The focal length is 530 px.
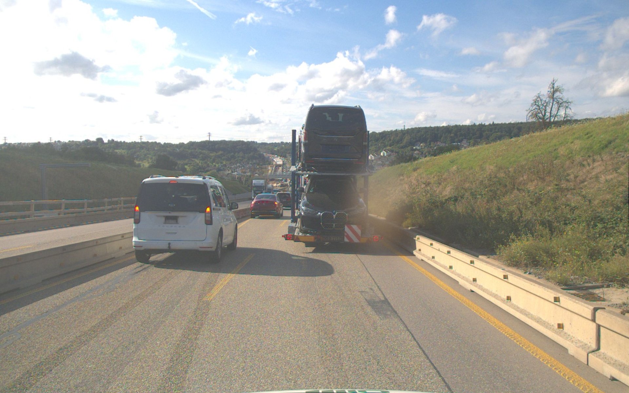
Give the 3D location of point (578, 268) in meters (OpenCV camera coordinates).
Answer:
(4.59, 1.27, 9.38)

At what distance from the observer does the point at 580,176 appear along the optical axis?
23.5m

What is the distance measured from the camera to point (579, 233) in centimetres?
1055

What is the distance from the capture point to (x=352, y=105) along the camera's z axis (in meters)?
14.2

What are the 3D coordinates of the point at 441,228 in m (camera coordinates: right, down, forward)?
(4.01, 1.10, 17.41)

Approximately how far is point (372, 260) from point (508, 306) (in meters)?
5.35

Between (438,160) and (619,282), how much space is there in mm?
55791

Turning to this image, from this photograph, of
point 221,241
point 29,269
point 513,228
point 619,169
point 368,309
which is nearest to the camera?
point 368,309

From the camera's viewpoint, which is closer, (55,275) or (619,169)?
(55,275)

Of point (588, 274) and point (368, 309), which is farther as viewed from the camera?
point (588, 274)

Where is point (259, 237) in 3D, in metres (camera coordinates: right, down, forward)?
(-2.09, 1.46, 18.44)

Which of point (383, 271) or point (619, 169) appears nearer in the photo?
point (383, 271)

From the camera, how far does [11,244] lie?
50.1 ft

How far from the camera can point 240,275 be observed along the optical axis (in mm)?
9847

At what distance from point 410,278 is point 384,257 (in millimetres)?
3083

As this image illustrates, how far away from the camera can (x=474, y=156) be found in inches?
1952

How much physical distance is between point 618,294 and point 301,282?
16.5 ft

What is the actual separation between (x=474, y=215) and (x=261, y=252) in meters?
7.58

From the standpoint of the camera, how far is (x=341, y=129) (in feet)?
46.7

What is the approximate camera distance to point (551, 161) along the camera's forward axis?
2741 cm

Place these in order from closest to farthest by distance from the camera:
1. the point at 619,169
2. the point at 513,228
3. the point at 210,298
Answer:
the point at 210,298, the point at 513,228, the point at 619,169

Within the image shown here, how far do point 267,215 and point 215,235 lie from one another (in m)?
20.8

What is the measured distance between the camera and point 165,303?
290 inches
